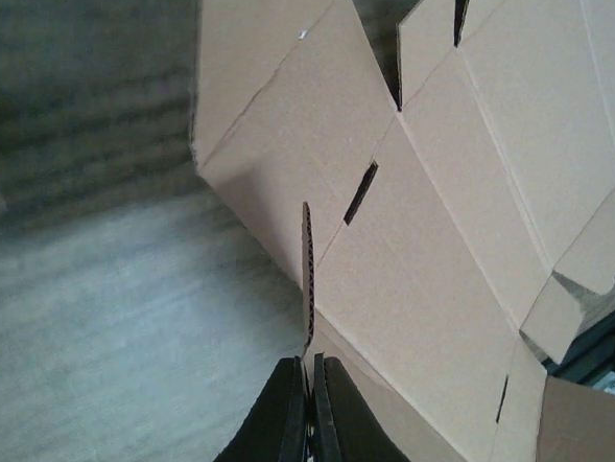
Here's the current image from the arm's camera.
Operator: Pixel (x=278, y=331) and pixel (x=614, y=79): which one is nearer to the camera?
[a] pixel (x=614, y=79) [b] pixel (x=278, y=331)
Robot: [b]
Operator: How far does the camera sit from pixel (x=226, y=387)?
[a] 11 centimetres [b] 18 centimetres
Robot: [b]
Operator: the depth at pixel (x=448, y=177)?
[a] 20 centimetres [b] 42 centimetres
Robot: [a]
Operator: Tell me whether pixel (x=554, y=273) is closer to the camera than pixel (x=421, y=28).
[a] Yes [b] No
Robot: [b]
